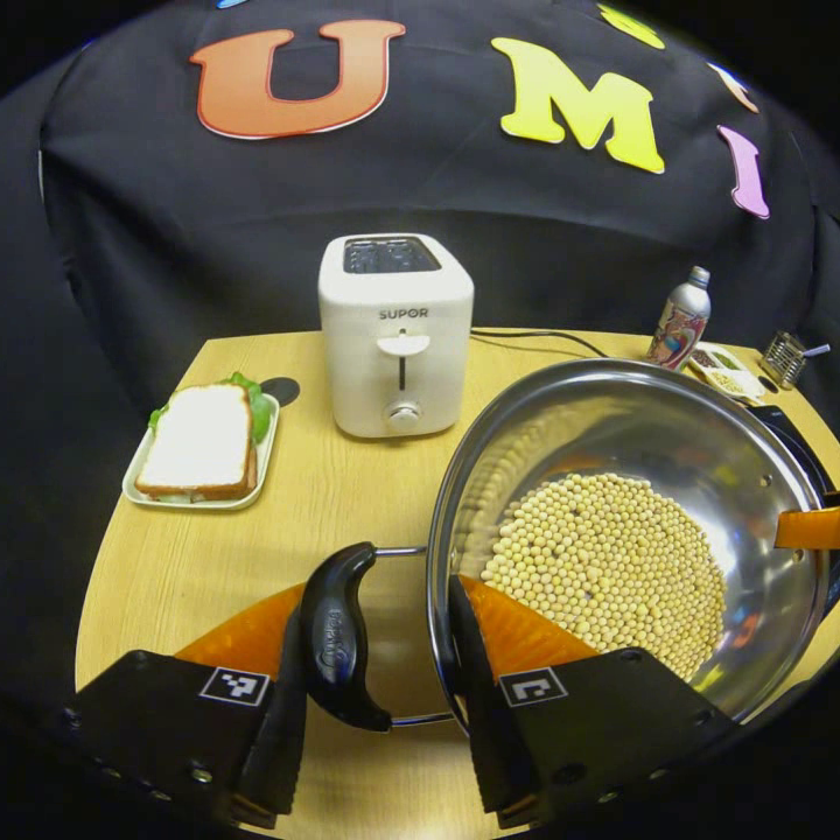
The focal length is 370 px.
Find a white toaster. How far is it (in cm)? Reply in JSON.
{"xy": [396, 284], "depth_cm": 24.4}
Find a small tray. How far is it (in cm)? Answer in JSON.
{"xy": [137, 497], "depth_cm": 25.4}
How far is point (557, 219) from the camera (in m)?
0.467
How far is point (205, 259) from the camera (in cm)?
43.6
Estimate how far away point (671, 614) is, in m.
0.141
